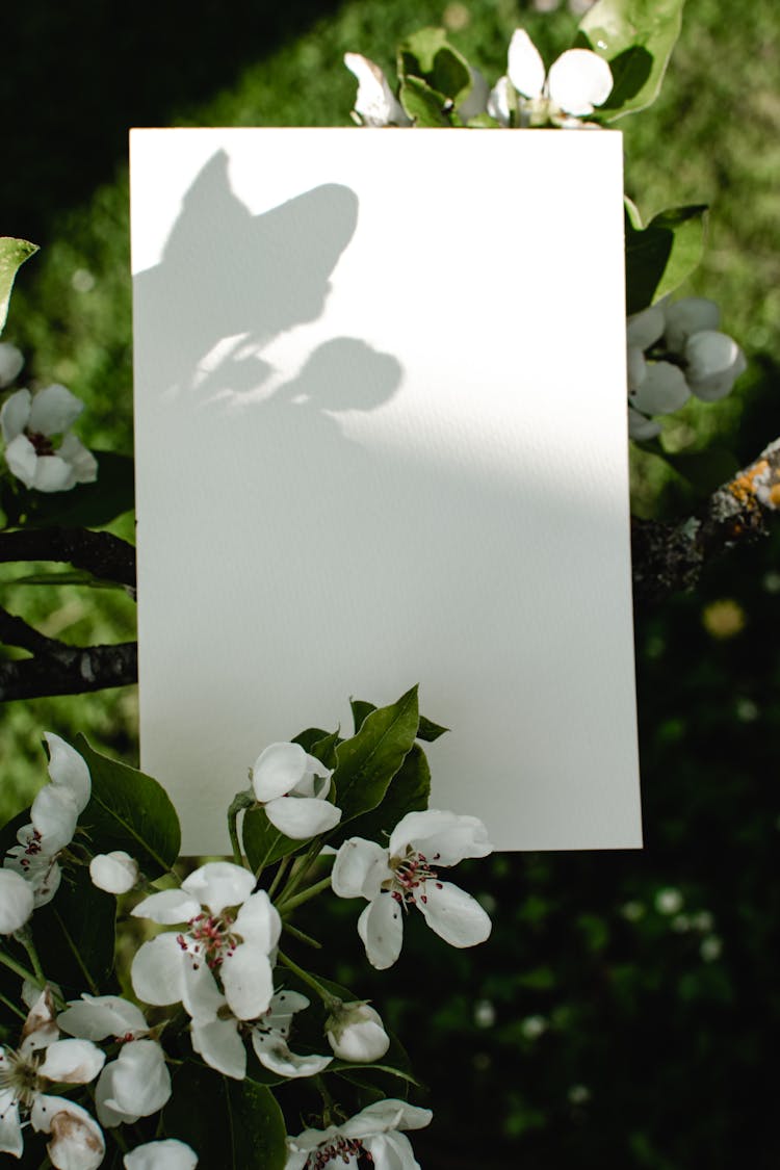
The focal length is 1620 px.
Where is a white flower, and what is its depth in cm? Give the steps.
Pixel: (413, 881)
Edge pixels: (358, 919), (487, 834)
Span in the image = √((487 - 358)² + (919 - 834)²) = 154 px
Actual span ≈ 3.4 cm
Depth = focal length × actual span / span in the image = 1620 × 3.4 / 154 = 35.8 cm
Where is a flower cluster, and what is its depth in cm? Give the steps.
Pixel: (677, 361)
Edge pixels: (629, 433), (715, 305)
Span in the image = √((715 - 629)² + (433 - 305)²) = 154 px
Actual span ≈ 4.5 cm
Depth = focal length × actual span / span in the image = 1620 × 4.5 / 154 = 47.3 cm
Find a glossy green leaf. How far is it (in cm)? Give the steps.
Pixel: (129, 813)
Edge pixels: (76, 738), (170, 867)
Span in the image = √((170 - 76)² + (867 - 738)²) = 160 px
Actual span ≈ 3.7 cm
Depth = focal length × actual span / span in the image = 1620 × 3.7 / 160 = 37.5 cm
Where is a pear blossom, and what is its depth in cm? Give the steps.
Pixel: (209, 944)
Edge pixels: (186, 1010), (240, 866)
Span in the image = √((240 - 186)² + (1010 - 866)²) = 154 px
Actual span ≈ 3.2 cm
Depth = focal length × actual span / span in the image = 1620 × 3.2 / 154 = 33.7 cm
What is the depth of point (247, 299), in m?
0.405
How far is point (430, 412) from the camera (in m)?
0.410
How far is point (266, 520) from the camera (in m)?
0.406
